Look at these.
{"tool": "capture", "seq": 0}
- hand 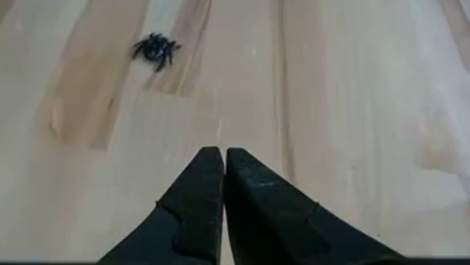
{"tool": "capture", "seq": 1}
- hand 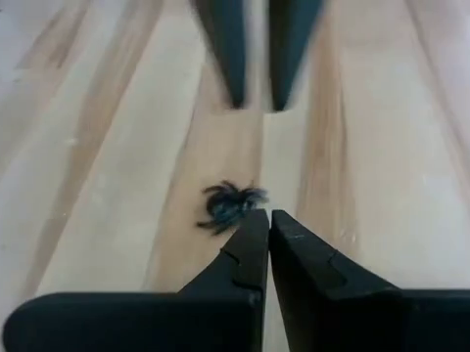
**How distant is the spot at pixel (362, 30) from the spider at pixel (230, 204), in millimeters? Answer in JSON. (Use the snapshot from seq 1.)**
{"estimate_mm": 157}

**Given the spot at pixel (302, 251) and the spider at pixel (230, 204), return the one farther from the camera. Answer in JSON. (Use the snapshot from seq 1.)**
{"estimate": "spider at pixel (230, 204)"}

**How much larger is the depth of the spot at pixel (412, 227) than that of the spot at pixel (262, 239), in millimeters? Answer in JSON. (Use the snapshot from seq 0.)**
{"estimate_mm": 171}

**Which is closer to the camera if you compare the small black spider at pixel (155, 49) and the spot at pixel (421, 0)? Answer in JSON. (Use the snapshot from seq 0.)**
{"estimate": "small black spider at pixel (155, 49)"}

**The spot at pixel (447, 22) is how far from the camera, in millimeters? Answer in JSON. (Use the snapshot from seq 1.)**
{"estimate_mm": 207}

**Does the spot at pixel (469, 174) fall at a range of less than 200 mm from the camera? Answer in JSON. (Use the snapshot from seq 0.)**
{"estimate": false}

